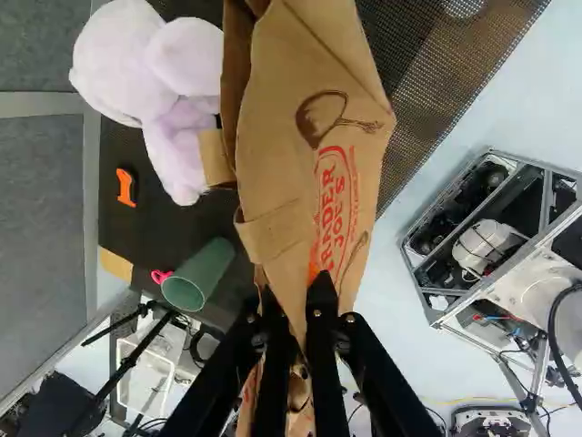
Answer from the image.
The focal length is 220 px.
depth check: the plush toy seen at (x=185, y=58) beyond the green cup seen at (x=205, y=270)? Format: JSON -> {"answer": false}
Which one is more in the foreground, the point at (x=88, y=322) or the point at (x=96, y=125)? Format: JSON -> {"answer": "point at (x=96, y=125)"}
Distance, the green cup seen at (x=205, y=270) to the plush toy seen at (x=185, y=58) in millimetres? Format: JSON -> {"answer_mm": 350}
Find the depth of the point at (x=205, y=43). Measure in millimetres. Format: JSON -> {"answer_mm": 264}
What distance is the point at (x=432, y=224) from the camera at in millimetres? Format: JSON -> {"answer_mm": 1016}
Give the depth of the point at (x=464, y=100) relative to the camera. Measure in millimetres. Format: JSON -> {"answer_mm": 349}
Hey, which is nearer the camera, the point at (x=314, y=369) or the point at (x=387, y=228)? Format: JSON -> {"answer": "point at (x=314, y=369)"}
Q: distance between the point at (x=387, y=228) and the point at (x=88, y=322) in millimetres? Format: JSON -> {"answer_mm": 1398}
